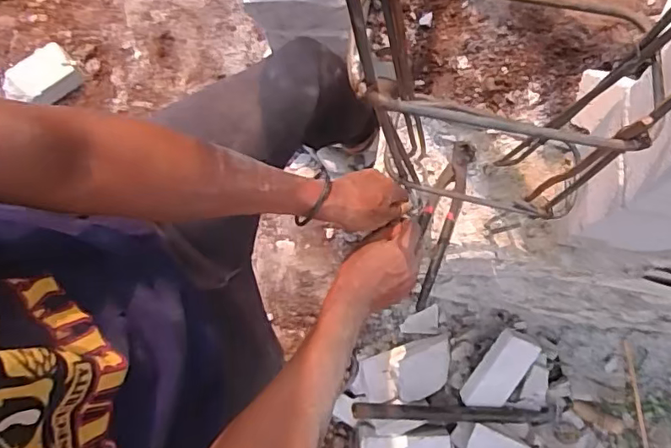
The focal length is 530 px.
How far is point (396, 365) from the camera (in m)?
1.213
